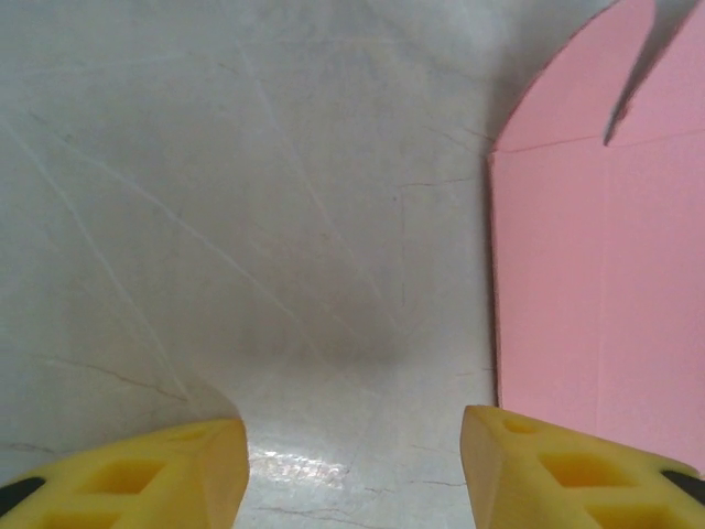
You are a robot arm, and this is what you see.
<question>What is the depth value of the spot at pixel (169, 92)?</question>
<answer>6.8 cm</answer>
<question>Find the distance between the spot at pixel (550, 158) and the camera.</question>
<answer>10.3 cm</answer>
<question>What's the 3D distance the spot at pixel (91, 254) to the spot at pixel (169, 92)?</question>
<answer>2.9 cm</answer>
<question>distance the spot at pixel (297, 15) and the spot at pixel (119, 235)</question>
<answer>4.7 cm</answer>
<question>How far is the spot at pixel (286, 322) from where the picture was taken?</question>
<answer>8.5 cm</answer>
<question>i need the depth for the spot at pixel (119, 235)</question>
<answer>7.0 cm</answer>
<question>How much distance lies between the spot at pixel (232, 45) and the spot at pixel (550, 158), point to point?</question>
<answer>7.6 cm</answer>
